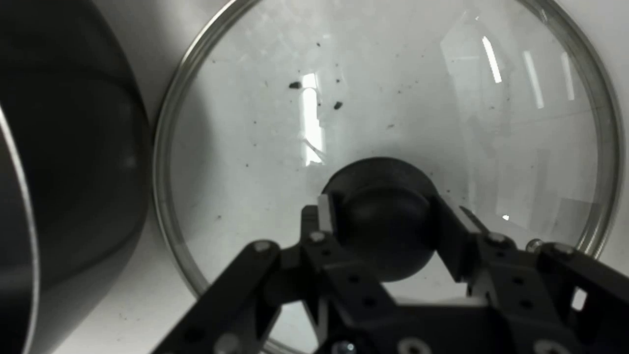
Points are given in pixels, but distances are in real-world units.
**Distance from the spot at [431, 280] to the spot at [498, 175]? Reply in plain English.**
distance from the spot at [498, 175] to the spot at [431, 280] is roughly 8 centimetres

**Distance from the spot at [601, 168] to the spot at [44, 279]? Reply in plain English.**
distance from the spot at [44, 279] to the spot at [601, 168] is roughly 26 centimetres

**Distance from the spot at [452, 48] to the spot at [468, 33]? Reply in plain English.**
distance from the spot at [468, 33] to the spot at [452, 48] is roughly 1 centimetre

**How far away does the spot at [362, 244] sit from the point where this was shot? Reply in plain English.**
The distance from the camera to the spot at [362, 244] comes out to 16 centimetres.

**Estimate how far from the lens the spot at [468, 33] is. Reply in plain English.**
The distance from the camera to the spot at [468, 33] comes out to 18 centimetres.

